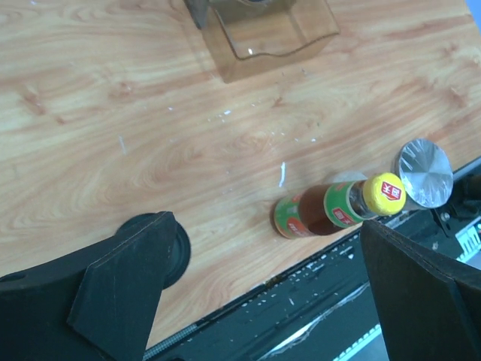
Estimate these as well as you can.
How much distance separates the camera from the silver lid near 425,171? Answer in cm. 30.9cm
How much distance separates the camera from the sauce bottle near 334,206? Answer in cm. 28.3cm
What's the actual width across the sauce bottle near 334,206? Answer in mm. 42mm
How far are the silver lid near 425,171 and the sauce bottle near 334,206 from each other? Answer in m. 0.101m
